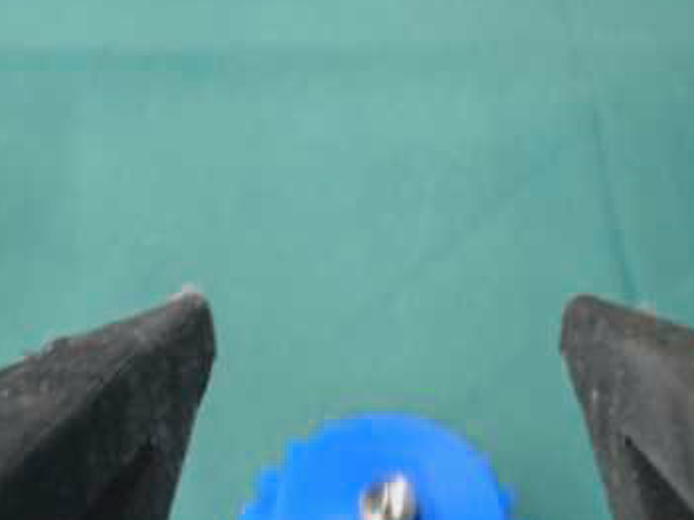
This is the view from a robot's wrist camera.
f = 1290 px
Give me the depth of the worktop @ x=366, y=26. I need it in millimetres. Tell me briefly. It's about 408mm away.
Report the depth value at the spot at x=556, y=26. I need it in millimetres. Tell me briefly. The spot at x=556, y=26 sits about 414mm away.
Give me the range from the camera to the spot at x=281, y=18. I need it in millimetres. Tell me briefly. Maybe 408mm.
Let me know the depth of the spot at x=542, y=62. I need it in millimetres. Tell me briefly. Looks like 405mm.
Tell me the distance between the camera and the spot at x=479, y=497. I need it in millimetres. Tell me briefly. 271mm or so.
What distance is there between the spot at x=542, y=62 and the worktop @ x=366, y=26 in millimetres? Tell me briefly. roughly 57mm
